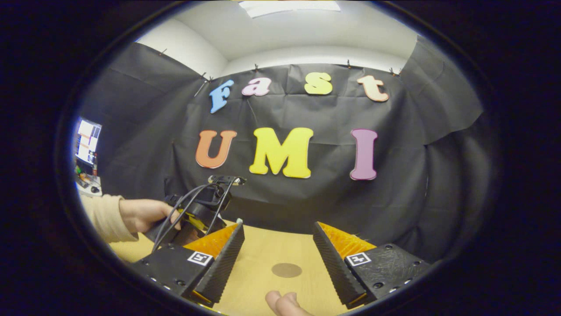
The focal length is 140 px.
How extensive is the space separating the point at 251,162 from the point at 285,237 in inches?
19.94

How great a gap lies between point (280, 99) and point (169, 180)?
3.904ft

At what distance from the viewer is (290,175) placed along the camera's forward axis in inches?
29.39

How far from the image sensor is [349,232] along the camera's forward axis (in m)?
0.586

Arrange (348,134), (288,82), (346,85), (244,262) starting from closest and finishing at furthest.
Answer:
(244,262), (348,134), (346,85), (288,82)

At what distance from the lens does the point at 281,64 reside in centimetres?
105.3

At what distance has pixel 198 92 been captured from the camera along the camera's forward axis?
1.167m

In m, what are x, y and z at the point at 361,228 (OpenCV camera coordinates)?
(0.416, 0.397, 0.569)

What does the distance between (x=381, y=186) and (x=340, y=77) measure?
92.7 cm

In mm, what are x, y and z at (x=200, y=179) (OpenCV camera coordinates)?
(-556, 136, 846)

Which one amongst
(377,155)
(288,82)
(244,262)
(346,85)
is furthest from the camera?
(288,82)

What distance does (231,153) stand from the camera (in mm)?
853

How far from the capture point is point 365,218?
576 millimetres

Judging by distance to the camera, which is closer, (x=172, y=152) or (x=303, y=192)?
(x=303, y=192)

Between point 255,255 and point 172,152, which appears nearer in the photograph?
point 255,255

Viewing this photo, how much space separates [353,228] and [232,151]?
2.904 ft

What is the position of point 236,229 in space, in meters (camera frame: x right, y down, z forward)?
(-0.047, 0.079, 0.125)

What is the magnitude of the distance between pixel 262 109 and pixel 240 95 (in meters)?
0.308

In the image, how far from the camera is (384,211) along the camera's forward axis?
0.539m

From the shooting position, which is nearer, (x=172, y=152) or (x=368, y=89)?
(x=368, y=89)

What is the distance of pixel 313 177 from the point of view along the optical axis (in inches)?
27.97

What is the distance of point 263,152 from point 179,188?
78.6cm

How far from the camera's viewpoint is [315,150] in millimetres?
743
